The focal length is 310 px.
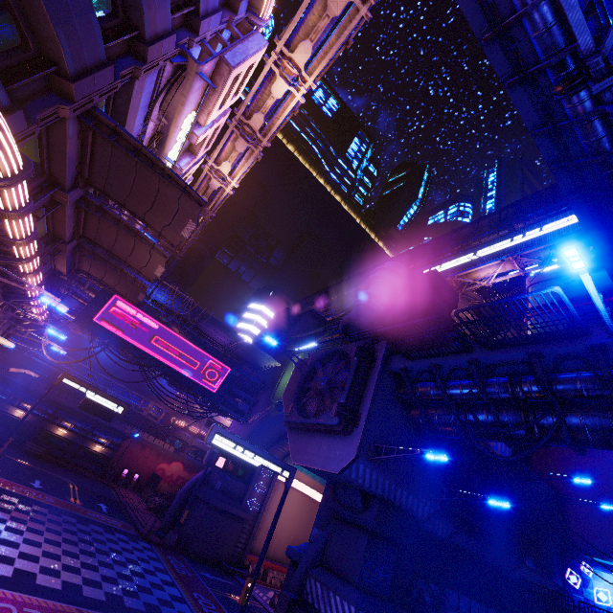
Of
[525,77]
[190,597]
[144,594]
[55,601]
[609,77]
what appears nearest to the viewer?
[609,77]

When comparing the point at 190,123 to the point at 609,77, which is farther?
the point at 190,123

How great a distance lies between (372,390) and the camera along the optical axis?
13422 millimetres

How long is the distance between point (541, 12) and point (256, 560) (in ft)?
125

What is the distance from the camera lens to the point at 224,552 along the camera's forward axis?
1021 inches

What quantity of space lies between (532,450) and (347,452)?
622cm

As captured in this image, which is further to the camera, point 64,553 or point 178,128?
point 64,553

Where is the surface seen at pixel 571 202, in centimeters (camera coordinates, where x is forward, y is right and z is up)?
(1191, 1029, 404)

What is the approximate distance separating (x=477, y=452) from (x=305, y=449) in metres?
11.6

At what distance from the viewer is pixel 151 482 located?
41469 millimetres

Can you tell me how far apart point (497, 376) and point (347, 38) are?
17282 mm

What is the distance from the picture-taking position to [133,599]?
13.8 metres

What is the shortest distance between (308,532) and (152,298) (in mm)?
29824

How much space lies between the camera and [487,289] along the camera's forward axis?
5128 centimetres

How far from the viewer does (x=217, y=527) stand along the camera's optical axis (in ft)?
85.6

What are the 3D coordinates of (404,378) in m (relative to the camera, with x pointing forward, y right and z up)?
(13.57, 4.35, -3.20)

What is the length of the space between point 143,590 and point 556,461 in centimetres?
2900

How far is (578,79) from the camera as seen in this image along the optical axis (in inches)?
337

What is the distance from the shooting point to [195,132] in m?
15.3

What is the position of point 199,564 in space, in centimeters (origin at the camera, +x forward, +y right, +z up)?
(2353, -820, -1982)

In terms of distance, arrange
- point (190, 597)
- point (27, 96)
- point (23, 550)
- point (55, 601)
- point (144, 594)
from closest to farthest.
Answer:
point (27, 96)
point (55, 601)
point (23, 550)
point (144, 594)
point (190, 597)

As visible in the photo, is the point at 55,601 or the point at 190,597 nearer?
the point at 55,601

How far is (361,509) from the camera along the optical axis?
13.3 m
